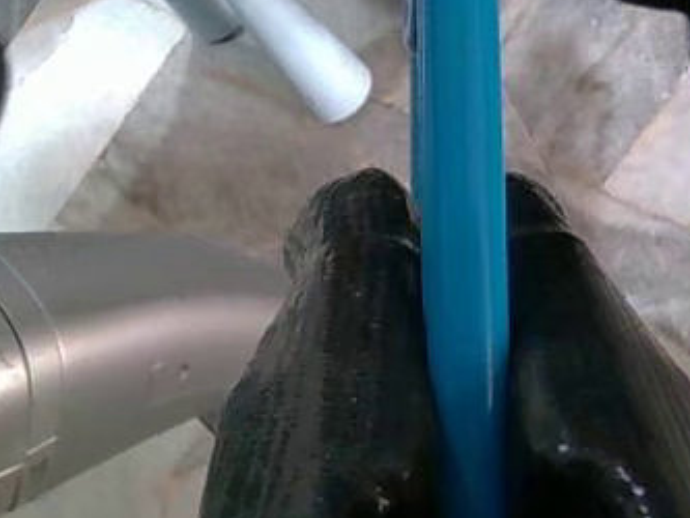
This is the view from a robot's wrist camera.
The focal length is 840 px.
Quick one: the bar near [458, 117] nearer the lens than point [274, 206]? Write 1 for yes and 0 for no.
1
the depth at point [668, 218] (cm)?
Roughly 77.5 cm
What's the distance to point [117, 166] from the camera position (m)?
Roughly 1.109 m
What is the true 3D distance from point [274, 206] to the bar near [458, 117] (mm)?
Roughly 908 mm
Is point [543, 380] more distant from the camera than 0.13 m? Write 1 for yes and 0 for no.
0
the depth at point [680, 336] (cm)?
Roughly 74.3 cm
